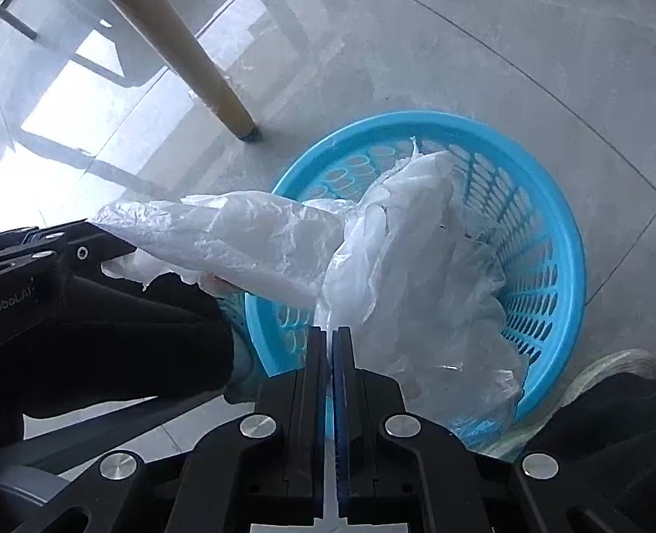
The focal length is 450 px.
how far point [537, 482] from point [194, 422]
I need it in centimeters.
around 66.9 cm

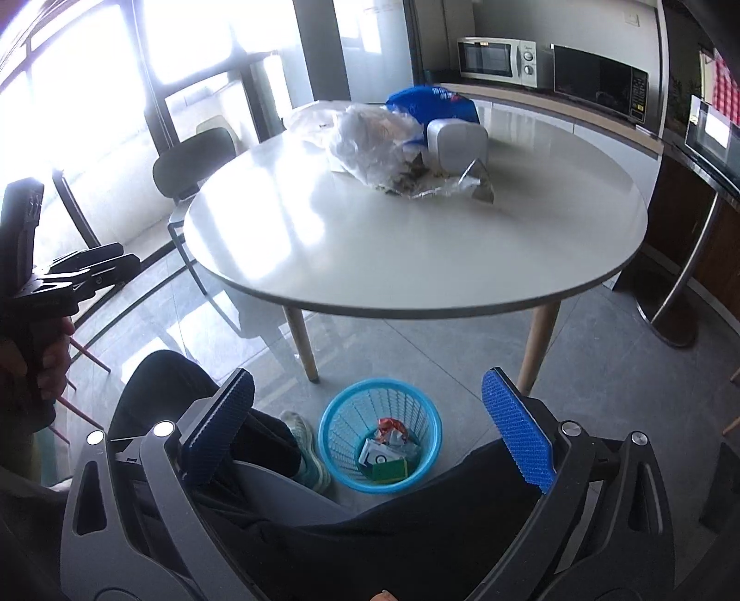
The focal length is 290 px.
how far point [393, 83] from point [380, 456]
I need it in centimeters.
around 164.1 cm

